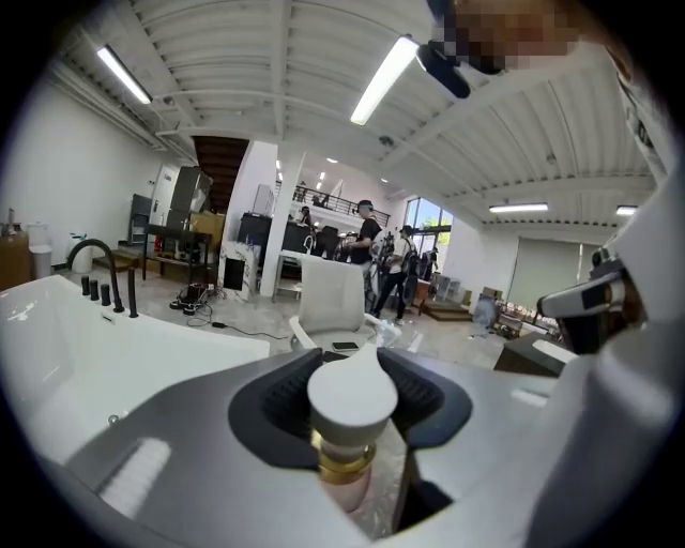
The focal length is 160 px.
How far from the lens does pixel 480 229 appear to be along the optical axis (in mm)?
3930

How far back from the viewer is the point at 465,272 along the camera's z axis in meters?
4.500

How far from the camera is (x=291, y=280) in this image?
107.98 inches

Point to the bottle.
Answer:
(351, 407)

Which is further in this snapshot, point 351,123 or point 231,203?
point 231,203

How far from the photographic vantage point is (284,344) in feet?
4.559

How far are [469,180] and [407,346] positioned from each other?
3116 millimetres

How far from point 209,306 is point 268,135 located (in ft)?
8.755

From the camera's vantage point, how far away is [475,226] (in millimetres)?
3829

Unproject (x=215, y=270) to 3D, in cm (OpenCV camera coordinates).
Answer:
(-210.5, -2.2, 216.4)

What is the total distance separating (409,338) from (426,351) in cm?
32.9

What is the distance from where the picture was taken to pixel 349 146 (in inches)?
94.64

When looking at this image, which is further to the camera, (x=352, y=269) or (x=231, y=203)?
(x=231, y=203)

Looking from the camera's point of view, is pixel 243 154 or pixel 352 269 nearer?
pixel 352 269

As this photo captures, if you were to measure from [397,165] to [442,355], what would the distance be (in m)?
3.256

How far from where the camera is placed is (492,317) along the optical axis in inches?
121.41

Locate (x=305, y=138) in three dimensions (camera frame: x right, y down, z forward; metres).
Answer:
(-0.691, -2.229, 2.194)

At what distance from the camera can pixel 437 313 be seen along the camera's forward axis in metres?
3.434
